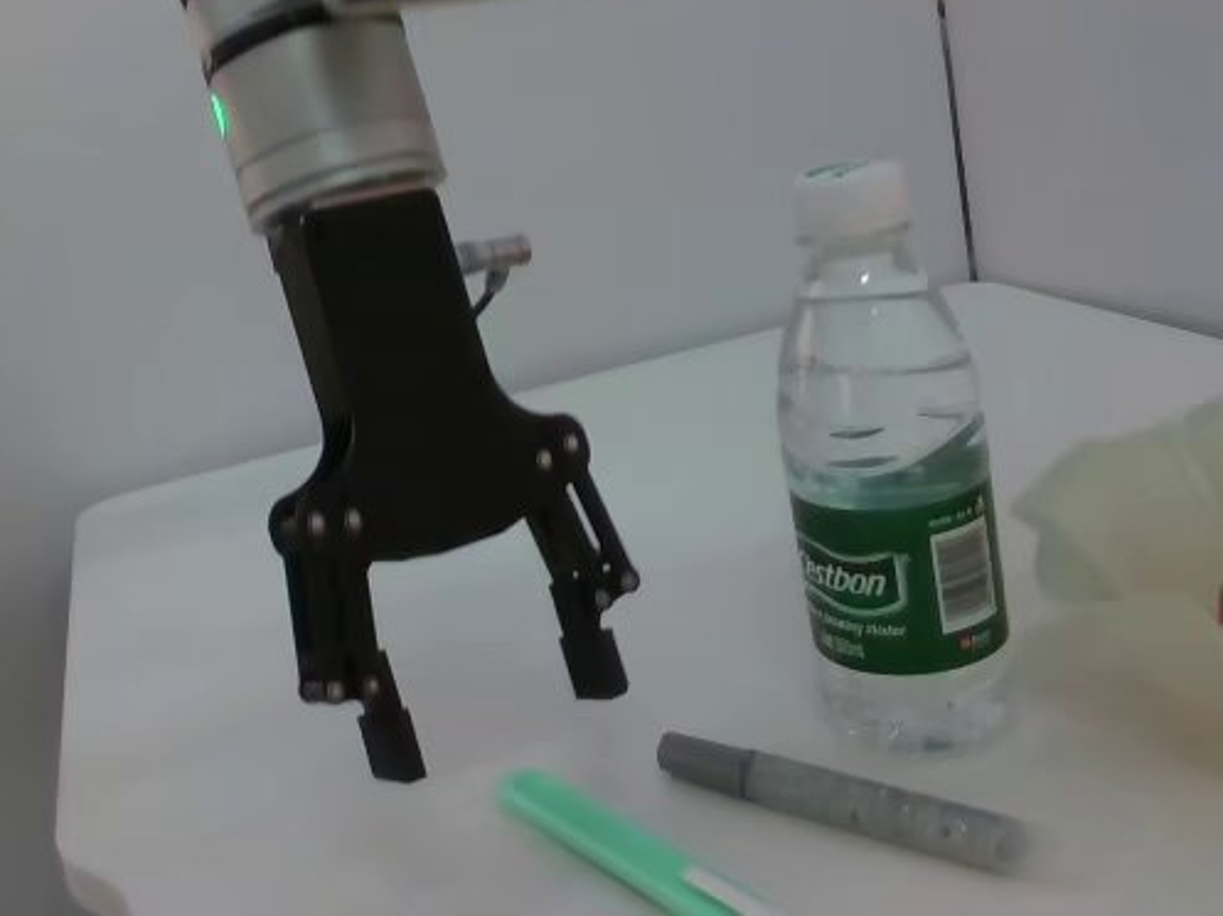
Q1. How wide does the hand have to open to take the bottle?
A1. 6.0 centimeters.

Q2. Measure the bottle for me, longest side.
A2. 17.9 centimeters.

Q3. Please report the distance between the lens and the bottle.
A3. 44.1 centimeters.

